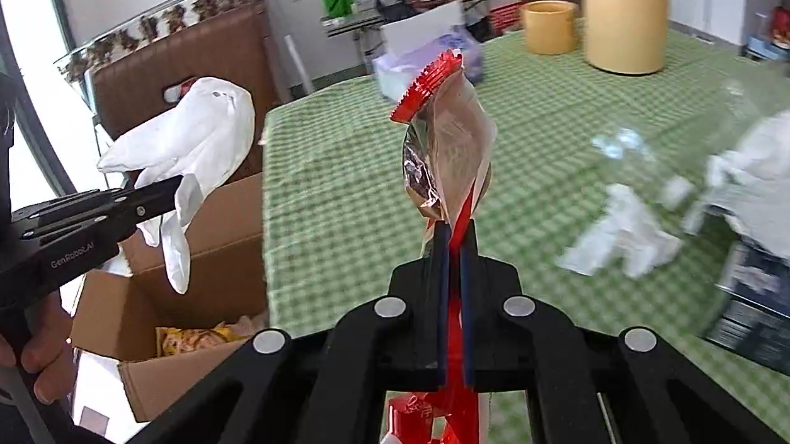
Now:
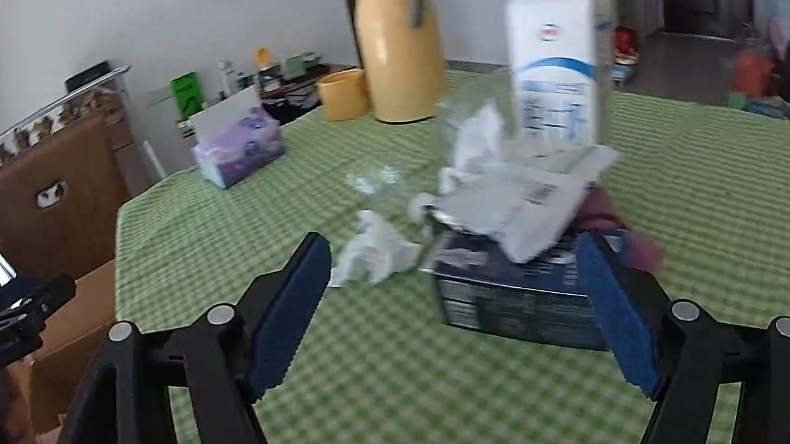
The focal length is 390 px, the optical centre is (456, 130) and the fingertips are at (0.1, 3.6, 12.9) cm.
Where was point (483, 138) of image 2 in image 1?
[777, 142]
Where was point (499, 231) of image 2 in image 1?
out of view
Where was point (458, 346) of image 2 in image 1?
[708, 363]
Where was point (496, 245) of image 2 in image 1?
[787, 272]
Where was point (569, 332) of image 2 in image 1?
out of view
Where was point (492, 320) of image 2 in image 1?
[754, 345]
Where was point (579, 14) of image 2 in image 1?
out of view
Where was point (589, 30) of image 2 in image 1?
out of view
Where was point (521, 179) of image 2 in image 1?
out of view
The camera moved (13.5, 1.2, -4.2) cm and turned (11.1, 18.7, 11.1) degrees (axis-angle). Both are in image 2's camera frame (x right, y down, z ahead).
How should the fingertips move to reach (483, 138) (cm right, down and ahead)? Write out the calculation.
Match in image 1: (777, 142)
Lens distortion: too large to triangulate
Depth ≈ 31.7 cm
Right of the camera = (x - centre x) · depth / focal length = (483 - 456) · 31.7 / 390 = 2.2 cm
Down from the camera = (y - centre y) · depth / focal length = (138 - 130) · 31.7 / 390 = 0.7 cm
From the fingertips = (right, down, depth) - fingertips = (2.2, 0.7, 31.7) - (0.1, 3.6, 12.9) = (2.1, -2.9, 18.8) cm
Between the fingers? no
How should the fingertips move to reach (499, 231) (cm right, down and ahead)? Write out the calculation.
Match in image 1: out of view, so can't triangulate
Depth ≈ 24.9 cm
Right of the camera ≈ 2.8 cm
Down from the camera ≈ 6.6 cm
From the fingertips = (right, down, depth) - fingertips = (2.8, 6.6, 24.9) - (0.1, 3.6, 12.9) = (2.7, 3.0, 12.0) cm
Between the fingers? no
